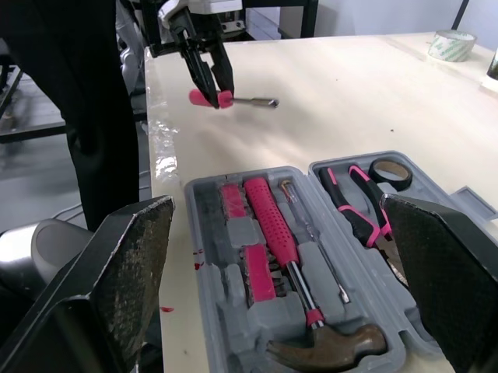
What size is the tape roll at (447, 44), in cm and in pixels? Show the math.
Actual size ≈ 7.3 cm
Endpoints: (433, 41), (471, 50)
Size in pixels = √((471 − 433)² + (50 − 41)²) = 39 px
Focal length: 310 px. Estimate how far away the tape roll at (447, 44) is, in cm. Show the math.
Depth = focal length × actual size ÷ size in pixels = 310 × 7.3 ÷ 39 = 58.0 cm
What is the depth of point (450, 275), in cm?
6.8
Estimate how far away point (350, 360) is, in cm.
18.3
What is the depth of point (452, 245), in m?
0.067
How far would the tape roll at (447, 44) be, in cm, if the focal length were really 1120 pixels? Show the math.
Depth = focal length × actual size ÷ size in pixels = 1120 × 7.3 ÷ 39 = 209.6 cm
